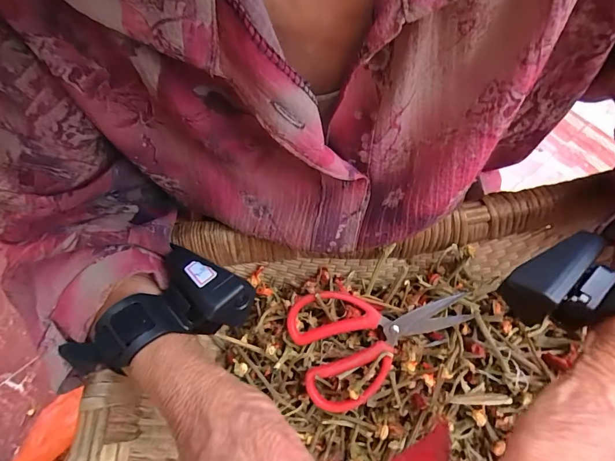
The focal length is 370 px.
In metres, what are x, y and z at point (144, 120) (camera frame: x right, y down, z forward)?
(-0.098, -0.066, 0.221)

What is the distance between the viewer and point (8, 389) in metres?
0.807

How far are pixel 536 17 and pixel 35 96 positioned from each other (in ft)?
0.779

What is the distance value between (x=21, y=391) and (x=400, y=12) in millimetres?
1031

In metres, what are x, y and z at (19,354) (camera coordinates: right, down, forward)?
(-0.647, 0.278, 0.826)

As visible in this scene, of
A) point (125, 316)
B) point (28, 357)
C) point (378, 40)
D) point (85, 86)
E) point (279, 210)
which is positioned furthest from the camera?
point (28, 357)

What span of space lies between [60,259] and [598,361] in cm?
30.3

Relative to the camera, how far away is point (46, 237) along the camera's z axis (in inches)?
9.42

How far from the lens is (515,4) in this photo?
0.158 metres

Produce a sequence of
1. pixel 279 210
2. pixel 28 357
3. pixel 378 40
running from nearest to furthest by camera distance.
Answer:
1. pixel 378 40
2. pixel 279 210
3. pixel 28 357

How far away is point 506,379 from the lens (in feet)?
0.975

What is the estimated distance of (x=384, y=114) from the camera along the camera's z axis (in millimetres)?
194

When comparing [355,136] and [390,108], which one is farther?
[355,136]

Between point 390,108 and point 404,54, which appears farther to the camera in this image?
point 390,108

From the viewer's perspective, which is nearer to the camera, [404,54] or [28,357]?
[404,54]

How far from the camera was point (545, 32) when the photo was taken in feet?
0.499

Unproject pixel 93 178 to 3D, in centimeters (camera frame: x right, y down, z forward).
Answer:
(-14.3, -3.5, 24.7)

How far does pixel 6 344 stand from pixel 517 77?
107.5 centimetres

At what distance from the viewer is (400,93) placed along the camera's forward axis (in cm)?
18.1

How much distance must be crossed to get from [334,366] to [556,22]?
251mm

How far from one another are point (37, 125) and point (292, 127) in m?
0.140

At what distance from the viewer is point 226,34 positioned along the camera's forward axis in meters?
0.157

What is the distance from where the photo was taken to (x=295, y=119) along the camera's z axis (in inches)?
6.97
